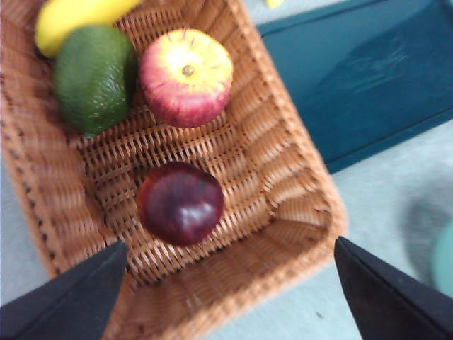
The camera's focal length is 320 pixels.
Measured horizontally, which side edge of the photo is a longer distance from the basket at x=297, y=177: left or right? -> left
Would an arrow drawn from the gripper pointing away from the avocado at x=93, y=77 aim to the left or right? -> right
